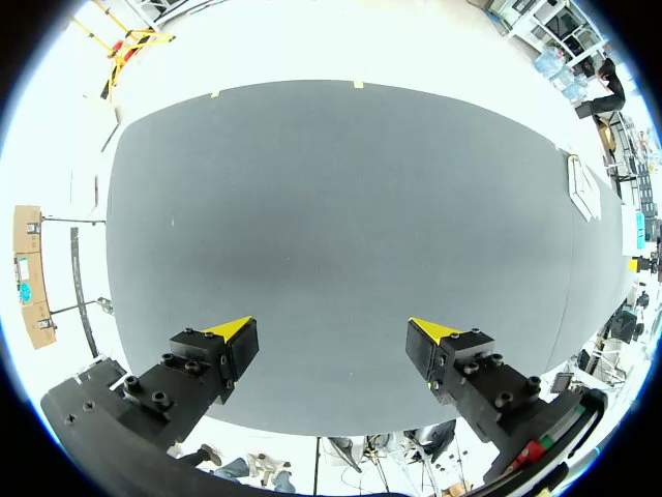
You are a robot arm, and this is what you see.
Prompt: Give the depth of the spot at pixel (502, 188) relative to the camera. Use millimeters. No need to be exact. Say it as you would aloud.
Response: Three hundred ten millimetres.

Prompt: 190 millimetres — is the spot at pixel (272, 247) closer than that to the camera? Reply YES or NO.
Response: NO.

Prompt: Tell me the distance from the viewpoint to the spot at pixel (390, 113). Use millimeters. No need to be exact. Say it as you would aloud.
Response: Three hundred ten millimetres.

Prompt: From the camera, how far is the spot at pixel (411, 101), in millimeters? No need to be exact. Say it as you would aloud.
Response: Three hundred eight millimetres.

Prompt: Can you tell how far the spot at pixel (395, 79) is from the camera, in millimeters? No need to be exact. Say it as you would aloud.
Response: Three hundred six millimetres.

